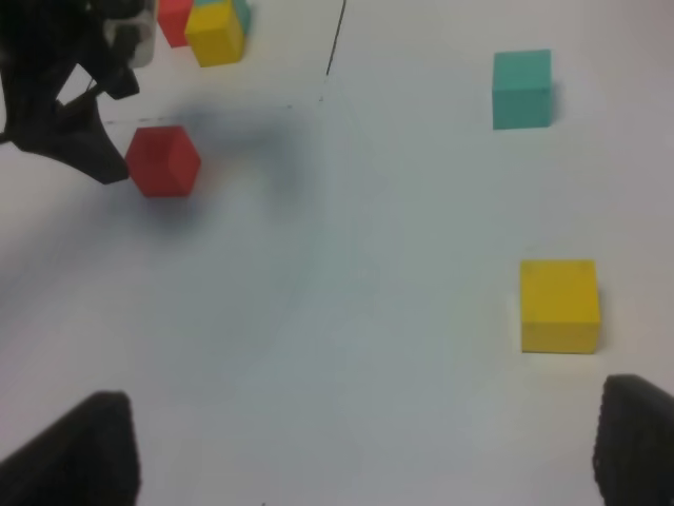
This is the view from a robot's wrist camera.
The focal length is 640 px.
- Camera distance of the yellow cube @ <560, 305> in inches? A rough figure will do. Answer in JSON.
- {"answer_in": 13}
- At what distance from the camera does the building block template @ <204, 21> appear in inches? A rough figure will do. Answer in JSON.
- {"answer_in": 22}
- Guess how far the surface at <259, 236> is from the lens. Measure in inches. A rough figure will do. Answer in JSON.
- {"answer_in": 17}
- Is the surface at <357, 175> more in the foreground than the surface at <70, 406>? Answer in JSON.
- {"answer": false}
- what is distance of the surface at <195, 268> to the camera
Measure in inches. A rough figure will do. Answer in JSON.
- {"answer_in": 17}
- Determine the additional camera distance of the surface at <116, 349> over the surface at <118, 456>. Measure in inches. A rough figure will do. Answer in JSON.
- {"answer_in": 12}
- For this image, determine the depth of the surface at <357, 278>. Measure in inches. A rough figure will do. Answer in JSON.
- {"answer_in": 16}
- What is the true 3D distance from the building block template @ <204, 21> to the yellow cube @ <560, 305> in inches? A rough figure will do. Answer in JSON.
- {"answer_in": 15}
